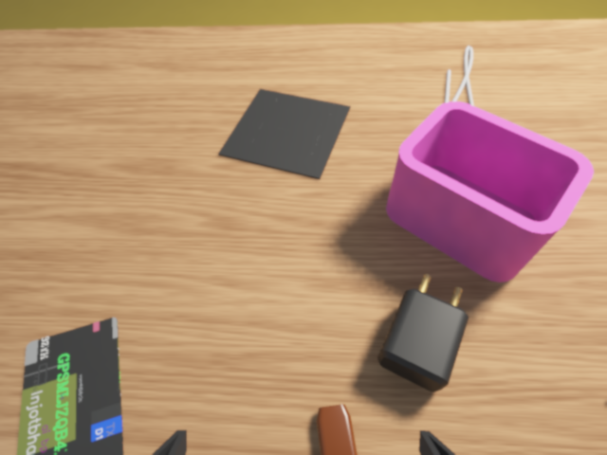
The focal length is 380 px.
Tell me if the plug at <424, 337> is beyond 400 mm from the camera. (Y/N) N
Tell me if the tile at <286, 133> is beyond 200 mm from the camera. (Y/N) Y
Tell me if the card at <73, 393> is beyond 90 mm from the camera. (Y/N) Y
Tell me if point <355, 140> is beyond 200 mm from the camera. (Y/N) Y
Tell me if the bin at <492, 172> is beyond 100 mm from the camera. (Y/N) Y
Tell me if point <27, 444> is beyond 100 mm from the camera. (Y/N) Y
